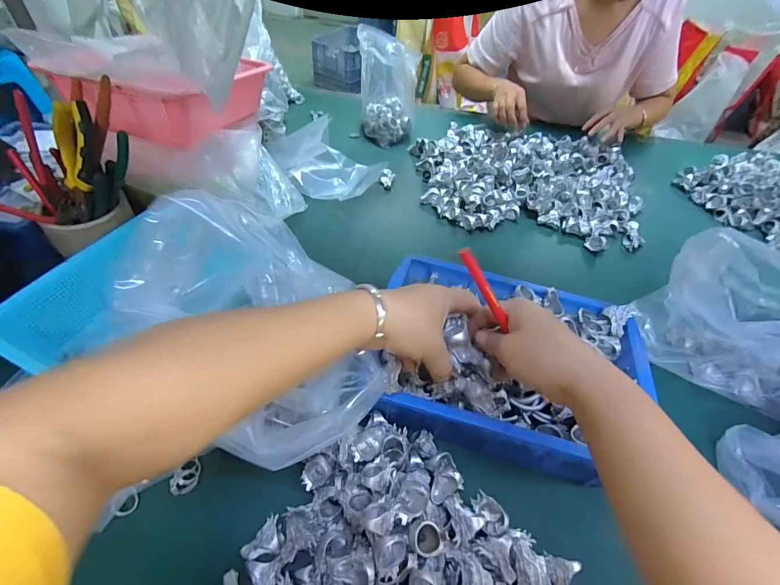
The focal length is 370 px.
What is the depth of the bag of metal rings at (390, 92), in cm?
80.3
